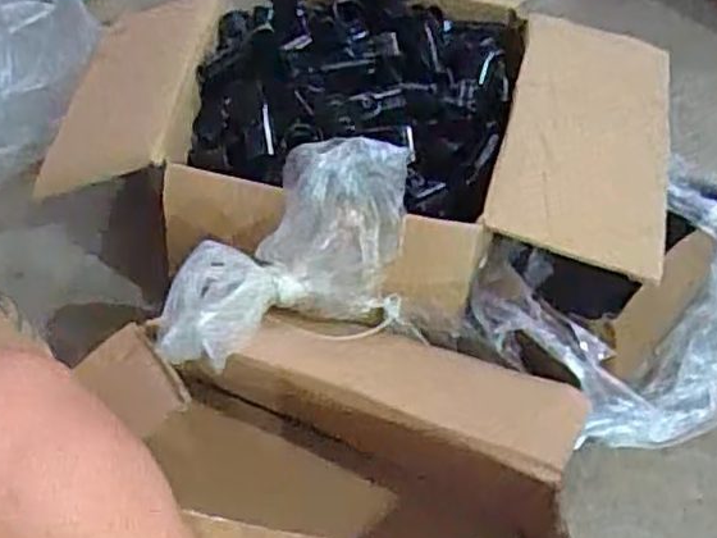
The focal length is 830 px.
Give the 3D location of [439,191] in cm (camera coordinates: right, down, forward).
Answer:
(6.6, -6.3, 68.3)

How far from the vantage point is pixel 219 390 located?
2.031 ft

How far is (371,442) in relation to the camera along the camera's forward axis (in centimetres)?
56.6

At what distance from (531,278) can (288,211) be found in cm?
19.9

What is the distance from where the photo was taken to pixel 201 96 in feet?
2.72

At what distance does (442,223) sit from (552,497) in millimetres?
233

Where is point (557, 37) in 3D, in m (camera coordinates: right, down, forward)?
(0.187, -0.218, 0.797)

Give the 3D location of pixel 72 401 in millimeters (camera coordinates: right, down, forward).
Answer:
(-144, 67, 408)

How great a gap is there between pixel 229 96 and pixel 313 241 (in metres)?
0.22

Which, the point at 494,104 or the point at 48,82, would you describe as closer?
the point at 494,104

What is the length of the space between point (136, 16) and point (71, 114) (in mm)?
146

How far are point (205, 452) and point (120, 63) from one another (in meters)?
0.45

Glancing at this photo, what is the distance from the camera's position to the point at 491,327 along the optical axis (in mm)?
641

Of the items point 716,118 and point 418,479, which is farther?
point 716,118

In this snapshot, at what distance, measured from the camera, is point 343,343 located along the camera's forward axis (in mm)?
625

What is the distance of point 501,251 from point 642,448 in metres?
0.19

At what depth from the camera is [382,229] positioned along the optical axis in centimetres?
64.6

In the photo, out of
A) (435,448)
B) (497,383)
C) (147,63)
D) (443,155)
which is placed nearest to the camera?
(435,448)

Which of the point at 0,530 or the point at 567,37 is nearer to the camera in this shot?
the point at 0,530

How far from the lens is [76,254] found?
81.9 centimetres

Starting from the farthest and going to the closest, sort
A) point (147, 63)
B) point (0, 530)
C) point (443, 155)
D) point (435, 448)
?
point (147, 63)
point (443, 155)
point (435, 448)
point (0, 530)

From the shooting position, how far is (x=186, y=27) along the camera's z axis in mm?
876

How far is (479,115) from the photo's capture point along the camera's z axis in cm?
76.1
